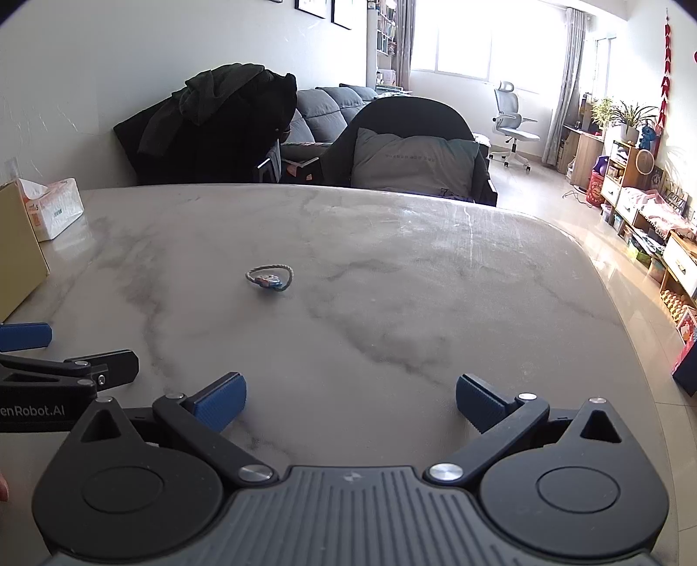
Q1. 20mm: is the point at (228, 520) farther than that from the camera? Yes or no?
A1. Yes.

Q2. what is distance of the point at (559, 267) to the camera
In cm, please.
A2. About 25.1cm.

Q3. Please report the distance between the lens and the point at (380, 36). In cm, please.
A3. About 295.3cm.

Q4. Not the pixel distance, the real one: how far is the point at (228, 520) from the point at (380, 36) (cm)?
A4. About 436.5cm.

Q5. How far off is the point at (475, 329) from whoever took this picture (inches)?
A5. About 7.6in.

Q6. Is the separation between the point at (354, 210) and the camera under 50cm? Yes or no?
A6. Yes.

